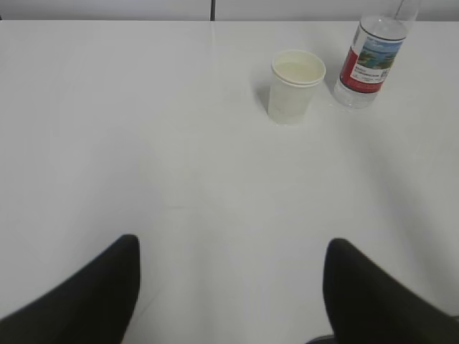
Sliding the bottle located at x=371, y=64 straight sideways in the image until it meets the cup, which direction would it travel: right or left?
Answer:
left
Tap the bottle located at x=371, y=64 on its right side, camera view. Does the bottle located at x=371, y=64 end up closer or farther, relative to the cup?
Answer:
closer
